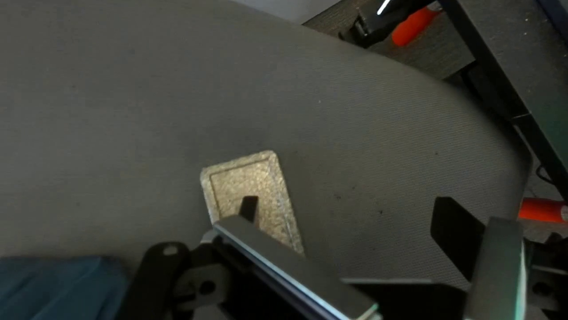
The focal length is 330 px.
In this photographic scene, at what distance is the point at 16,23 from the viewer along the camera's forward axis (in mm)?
220

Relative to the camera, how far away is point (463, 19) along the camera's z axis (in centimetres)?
20.1

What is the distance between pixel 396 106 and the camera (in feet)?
0.742

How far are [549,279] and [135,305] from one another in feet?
0.431

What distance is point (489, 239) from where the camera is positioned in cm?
10.5

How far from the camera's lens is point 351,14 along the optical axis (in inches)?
10.44

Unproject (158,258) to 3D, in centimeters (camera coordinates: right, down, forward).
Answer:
(-3.9, 2.9, 9.9)

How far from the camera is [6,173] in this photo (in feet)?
0.696

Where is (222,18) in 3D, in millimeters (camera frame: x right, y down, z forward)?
(-44, -100, 229)

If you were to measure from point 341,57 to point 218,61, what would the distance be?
3.36 inches

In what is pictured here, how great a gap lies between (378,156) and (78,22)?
0.224 m

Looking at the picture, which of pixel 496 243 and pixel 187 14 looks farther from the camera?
pixel 187 14

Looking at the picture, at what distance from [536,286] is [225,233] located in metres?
0.089

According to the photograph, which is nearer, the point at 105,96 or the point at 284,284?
the point at 284,284

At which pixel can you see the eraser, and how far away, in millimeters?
(259, 187), 197 millimeters

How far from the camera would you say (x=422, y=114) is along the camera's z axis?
22.6cm

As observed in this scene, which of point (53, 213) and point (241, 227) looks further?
point (53, 213)

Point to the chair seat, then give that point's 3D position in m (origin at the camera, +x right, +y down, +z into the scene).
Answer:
(155, 111), at (-0.088, -0.033, 0.218)

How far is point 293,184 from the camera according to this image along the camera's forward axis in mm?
219
